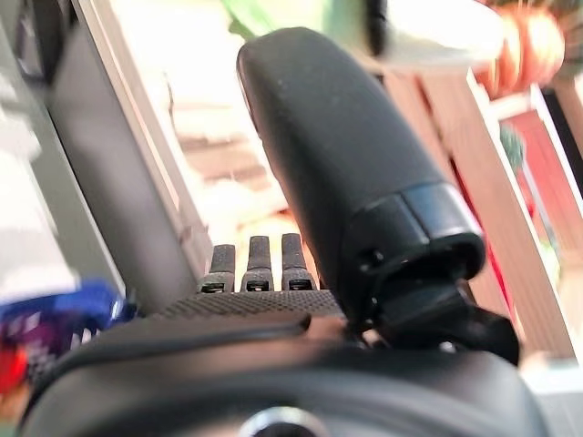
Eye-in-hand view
In this image, the depth of the spot at column 122, row 303 is roughly 0.345 m.
The camera's distance to the spot at column 66, row 337 comes out to 0.338 m.
Of the spot at column 9, row 412 and the spot at column 550, row 249, the more distant from the viewpoint is the spot at column 550, row 249.
The estimated depth of the spot at column 117, row 53 from the camera is 0.342 m.
Measured from the camera, the spot at column 537, row 259 is 0.391 m away.
The distance of the spot at column 537, row 259 from the spot at column 117, row 53 is about 0.633 m.
The spot at column 122, row 303 lies at a distance from the spot at column 550, row 249 of about 0.887 m.
The distance separating the spot at column 66, row 337 and the spot at column 9, row 412 is roughly 0.138 m.
